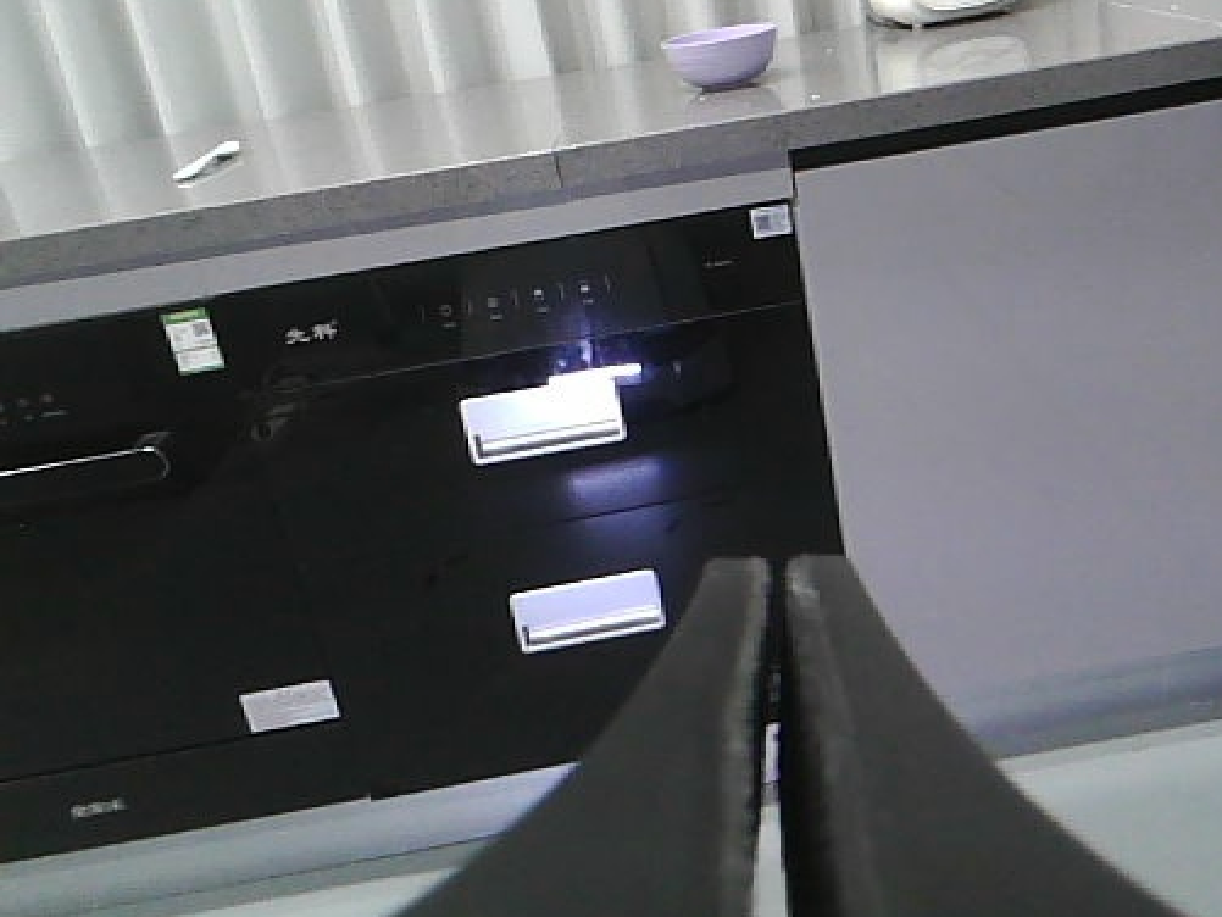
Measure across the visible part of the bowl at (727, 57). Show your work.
True size ≈ 11.5 cm
Endpoints: (672, 65), (773, 51)
Apparent size = √((773 − 672)² + (65 − 51)²) = 102 px
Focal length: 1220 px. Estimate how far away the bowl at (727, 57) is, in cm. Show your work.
Depth = focal length × true size / apparent size = 1220 × 11.5 / 102 = 137.5 cm
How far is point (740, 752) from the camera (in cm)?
8.3
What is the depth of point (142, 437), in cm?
126.8
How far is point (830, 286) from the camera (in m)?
1.275
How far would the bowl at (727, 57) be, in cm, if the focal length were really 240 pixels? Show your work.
Depth = focal length × true size / apparent size = 240 × 11.5 / 102 = 27.1 cm
